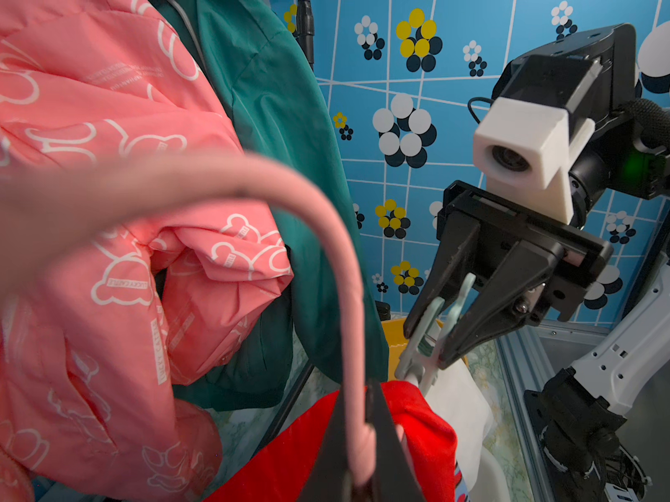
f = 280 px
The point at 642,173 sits 0.190m from the camera.
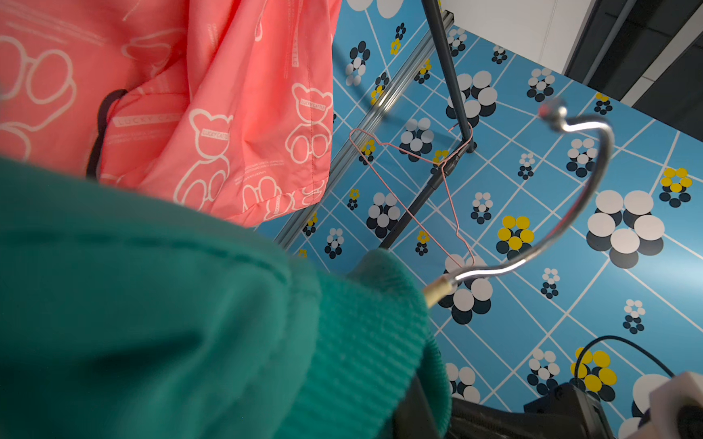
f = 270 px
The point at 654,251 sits 0.473m from the camera.
